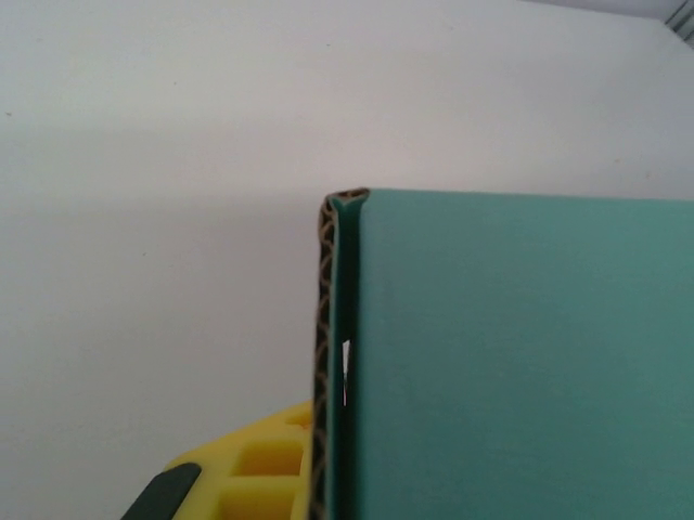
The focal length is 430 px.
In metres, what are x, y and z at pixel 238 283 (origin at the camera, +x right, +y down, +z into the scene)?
(-0.044, 0.010, 0.178)

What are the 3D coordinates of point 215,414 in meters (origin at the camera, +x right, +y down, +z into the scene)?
(-0.045, 0.054, 0.149)

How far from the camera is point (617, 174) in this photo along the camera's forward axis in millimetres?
315

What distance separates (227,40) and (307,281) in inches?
6.85

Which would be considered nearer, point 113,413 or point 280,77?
point 113,413

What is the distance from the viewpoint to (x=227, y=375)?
0.515 ft

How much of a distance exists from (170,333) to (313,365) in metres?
0.06

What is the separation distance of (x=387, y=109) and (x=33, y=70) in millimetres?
193

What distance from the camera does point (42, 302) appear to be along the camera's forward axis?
0.15 m

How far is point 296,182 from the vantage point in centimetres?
21.8

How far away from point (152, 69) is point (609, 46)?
0.47m

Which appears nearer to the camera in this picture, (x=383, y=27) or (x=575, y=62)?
(x=383, y=27)

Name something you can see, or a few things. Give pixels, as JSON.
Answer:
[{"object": "box", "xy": [510, 359]}]

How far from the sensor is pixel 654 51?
48.7 centimetres

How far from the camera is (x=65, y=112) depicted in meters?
0.20

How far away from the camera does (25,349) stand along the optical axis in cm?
14.2

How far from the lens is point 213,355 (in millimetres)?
160

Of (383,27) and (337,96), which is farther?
(383,27)
